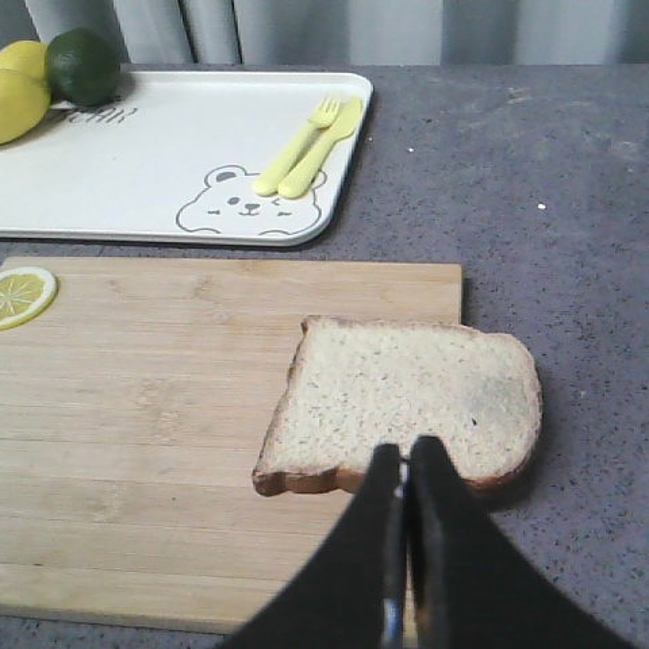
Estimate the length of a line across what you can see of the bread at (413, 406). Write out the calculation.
Physical size ~ 13.7 cm
Edges: (277, 406), (540, 406)
Size in pixels = 540 - 277 = 263 px
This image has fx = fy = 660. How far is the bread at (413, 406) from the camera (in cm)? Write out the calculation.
Distance from the camera = focal length * physical size / size in pixels = 660 * 13.7 / 263 = 34.4 cm
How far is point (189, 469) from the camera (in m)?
0.345
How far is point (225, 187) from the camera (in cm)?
55.3
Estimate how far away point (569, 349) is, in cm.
41.1
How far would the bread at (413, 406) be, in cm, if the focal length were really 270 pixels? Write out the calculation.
Distance from the camera = focal length * physical size / size in pixels = 270 * 13.7 / 263 = 14.1 cm
